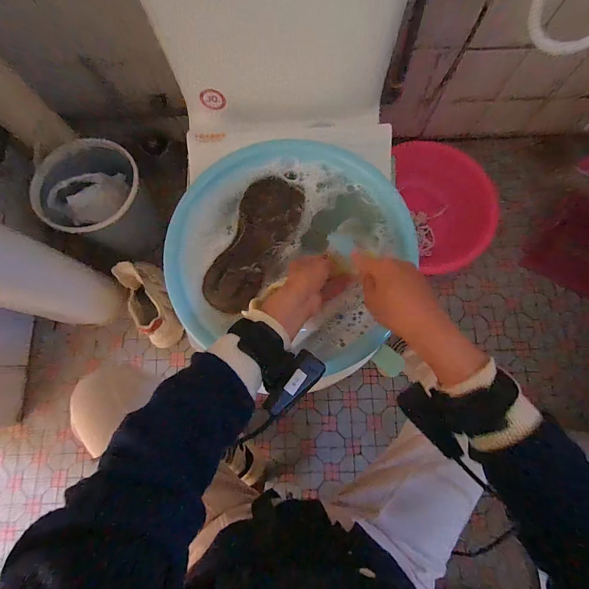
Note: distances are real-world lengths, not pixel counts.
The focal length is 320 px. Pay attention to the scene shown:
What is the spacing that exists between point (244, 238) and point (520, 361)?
32.80 inches

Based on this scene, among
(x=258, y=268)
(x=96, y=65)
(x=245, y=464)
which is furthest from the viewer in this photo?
(x=96, y=65)

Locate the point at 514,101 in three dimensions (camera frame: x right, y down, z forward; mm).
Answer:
(606, -532, 887)

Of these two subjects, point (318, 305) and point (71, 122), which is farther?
point (71, 122)

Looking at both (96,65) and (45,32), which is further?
(96,65)

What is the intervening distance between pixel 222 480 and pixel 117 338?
66.7cm

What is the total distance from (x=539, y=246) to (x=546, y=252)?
0.089ft

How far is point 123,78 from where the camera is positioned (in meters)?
0.88

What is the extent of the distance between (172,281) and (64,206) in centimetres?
51.7

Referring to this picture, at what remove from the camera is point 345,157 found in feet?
1.59

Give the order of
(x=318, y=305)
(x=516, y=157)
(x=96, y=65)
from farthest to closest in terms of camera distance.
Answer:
(x=516, y=157) > (x=96, y=65) > (x=318, y=305)

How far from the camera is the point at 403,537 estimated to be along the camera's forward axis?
1.456ft

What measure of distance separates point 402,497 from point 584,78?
3.299 ft

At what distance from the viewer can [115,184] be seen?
818mm

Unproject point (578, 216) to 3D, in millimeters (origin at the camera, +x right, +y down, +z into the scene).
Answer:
(793, -218, 896)

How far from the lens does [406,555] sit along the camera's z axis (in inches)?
17.19

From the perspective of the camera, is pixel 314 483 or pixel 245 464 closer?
pixel 245 464

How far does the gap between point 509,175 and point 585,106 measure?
22.9cm

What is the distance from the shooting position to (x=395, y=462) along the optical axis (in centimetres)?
48.1

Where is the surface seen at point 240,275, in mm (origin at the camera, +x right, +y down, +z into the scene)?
(-75, -27, 450)

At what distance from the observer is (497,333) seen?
2.920ft

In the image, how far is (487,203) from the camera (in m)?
0.84

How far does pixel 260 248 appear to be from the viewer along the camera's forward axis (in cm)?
45.9
